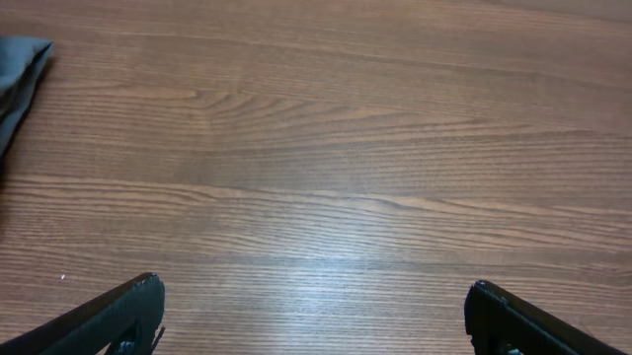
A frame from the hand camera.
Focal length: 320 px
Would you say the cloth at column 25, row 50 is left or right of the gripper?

left

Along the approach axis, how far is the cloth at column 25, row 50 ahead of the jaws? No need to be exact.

11 inches

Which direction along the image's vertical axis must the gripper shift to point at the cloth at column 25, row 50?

up

